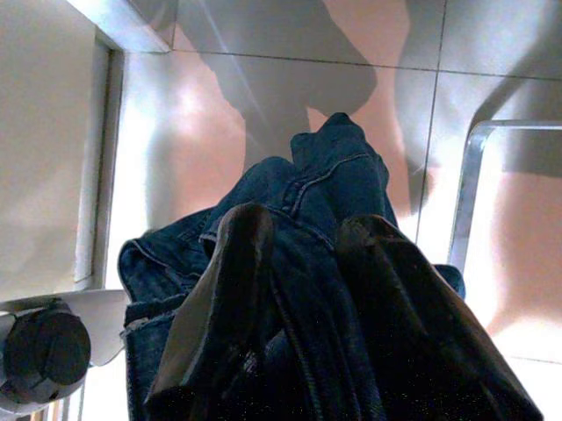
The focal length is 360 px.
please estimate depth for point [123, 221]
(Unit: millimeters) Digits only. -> 678
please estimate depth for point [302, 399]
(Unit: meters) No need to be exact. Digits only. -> 0.07
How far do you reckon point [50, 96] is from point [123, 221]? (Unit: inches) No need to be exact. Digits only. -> 11
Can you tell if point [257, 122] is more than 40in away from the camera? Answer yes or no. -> No.
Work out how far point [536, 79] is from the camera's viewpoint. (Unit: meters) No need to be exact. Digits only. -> 0.58
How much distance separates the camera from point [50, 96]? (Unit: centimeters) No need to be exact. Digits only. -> 47
